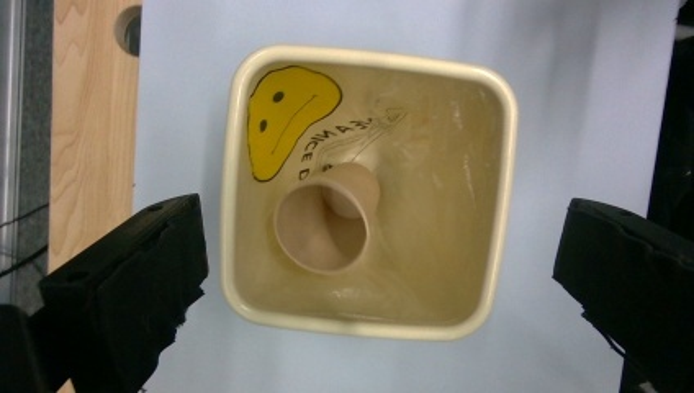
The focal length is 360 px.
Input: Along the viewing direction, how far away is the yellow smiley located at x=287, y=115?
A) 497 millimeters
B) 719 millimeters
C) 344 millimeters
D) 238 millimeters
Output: D
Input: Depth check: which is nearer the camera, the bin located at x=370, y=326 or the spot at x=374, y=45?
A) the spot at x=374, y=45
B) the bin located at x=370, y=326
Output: B
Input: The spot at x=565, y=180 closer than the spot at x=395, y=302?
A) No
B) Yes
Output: A
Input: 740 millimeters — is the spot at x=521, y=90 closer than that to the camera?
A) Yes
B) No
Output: A
